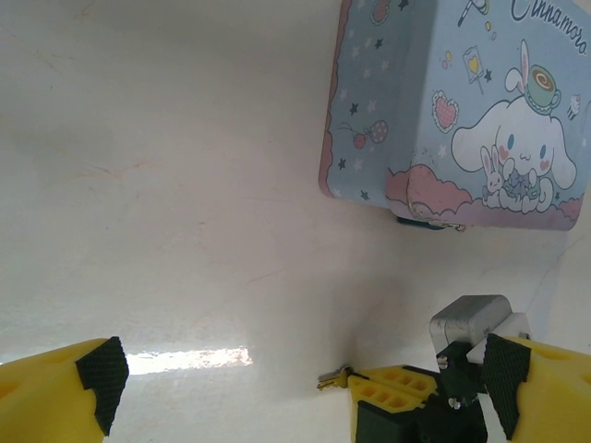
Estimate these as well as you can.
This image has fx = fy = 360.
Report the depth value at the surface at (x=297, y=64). About 20.4 cm.
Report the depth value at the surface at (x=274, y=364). About 22.9 cm.
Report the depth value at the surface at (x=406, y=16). About 16.6 cm.
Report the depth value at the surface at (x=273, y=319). About 22.3 cm.
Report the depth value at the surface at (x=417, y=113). About 15.8 cm.
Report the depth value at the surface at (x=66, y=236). About 16.0 cm.
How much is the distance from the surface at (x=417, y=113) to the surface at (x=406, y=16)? About 4.9 cm.
